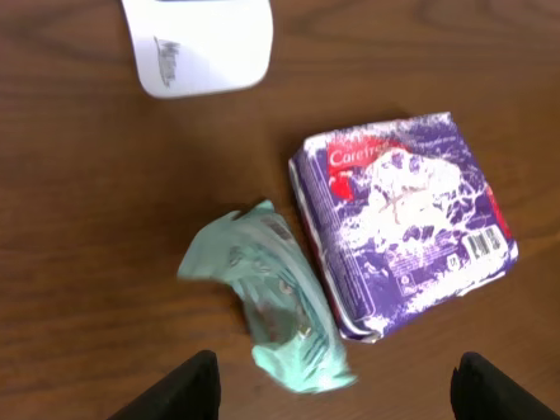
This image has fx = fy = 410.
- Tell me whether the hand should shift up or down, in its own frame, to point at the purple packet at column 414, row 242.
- Down.
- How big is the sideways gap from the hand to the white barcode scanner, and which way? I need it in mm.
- Left: 82 mm.
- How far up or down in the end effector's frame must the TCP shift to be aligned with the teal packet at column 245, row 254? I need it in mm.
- Down: 38 mm.
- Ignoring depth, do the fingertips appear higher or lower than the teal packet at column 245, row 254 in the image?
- Lower.
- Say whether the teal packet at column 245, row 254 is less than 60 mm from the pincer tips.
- No.
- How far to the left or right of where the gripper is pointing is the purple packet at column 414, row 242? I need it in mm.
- Right: 46 mm.
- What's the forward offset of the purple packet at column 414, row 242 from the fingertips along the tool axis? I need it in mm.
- 138 mm.
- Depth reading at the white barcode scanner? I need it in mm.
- 250 mm.
